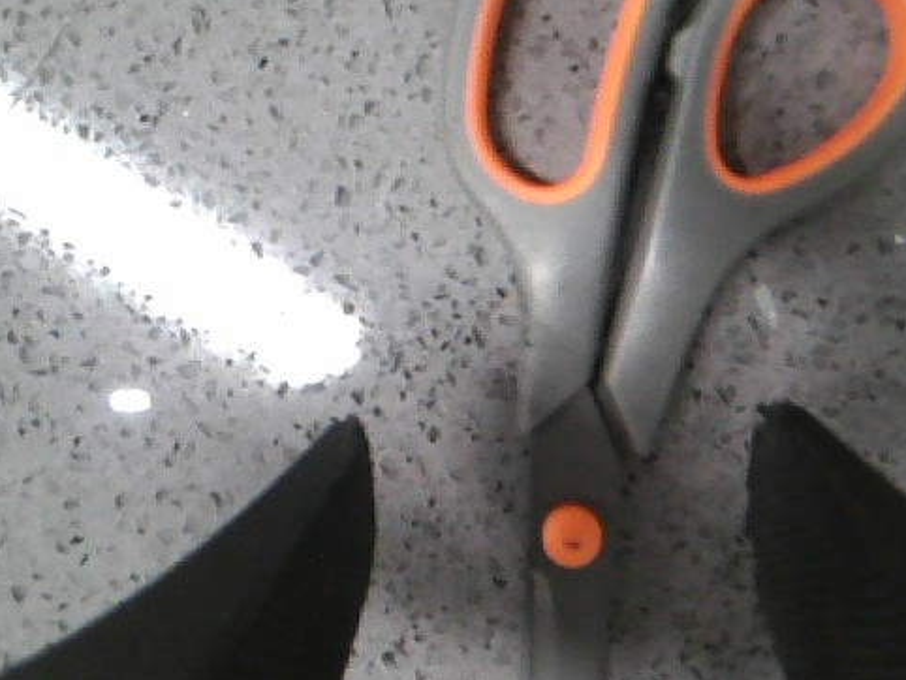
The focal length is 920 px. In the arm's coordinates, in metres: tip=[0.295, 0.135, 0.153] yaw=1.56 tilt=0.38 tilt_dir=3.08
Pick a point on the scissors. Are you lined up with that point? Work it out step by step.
Scissors: at (611, 327)
Spot straight below the gripper: (570, 430)
Offset right in the picture: about 0.007 m
Offset up in the picture: about 0.017 m
Picture right, in the arm's axes = (cos(yaw), sin(yaw)) = (cos(1.56), sin(1.56)) = (0.011, 1.000)
Picture up, in the arm's axes = (-sin(yaw), cos(yaw)) = (-1.000, 0.011)
Move = offset right * picture right + offset up * picture up = 0.007 * (0.011, 1.000) + 0.017 * (-1.000, 0.011) = (-0.017, 0.007) m
Goal = tip + move = (0.295, 0.135) + (-0.017, 0.007) = (0.278, 0.142) m
Distance to move = sqrt((-0.017)^2 + 0.007^2) = 0.018 m
Lined up (within 0.02 m)? 0.018 < 0.02, so yes
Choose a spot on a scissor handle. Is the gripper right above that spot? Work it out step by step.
Scissor handle: at (561, 224)
Spot straight below the gripper: (570, 430)
Offset right in the picture: about -0.001 m
Offset up in the picture: about 0.034 m
Picture right, in the arm's axes = (cos(yaw), sin(yaw)) = (cos(1.56), sin(1.56)) = (0.011, 1.000)
Picture up, in the arm's axes = (-sin(yaw), cos(yaw)) = (-1.000, 0.011)
Move = offset right * picture right + offset up * picture up = -0.001 * (0.011, 1.000) + 0.034 * (-1.000, 0.011) = (-0.034, -0.001) m
Goal = tip + move = (0.295, 0.135) + (-0.034, -0.001) = (0.261, 0.134) m
Distance to move = sqrt((-0.034)^2 + (-0.001)^2) = 0.034 m
Lined up (within 0.02 m)? 0.034 >= 0.02, so no
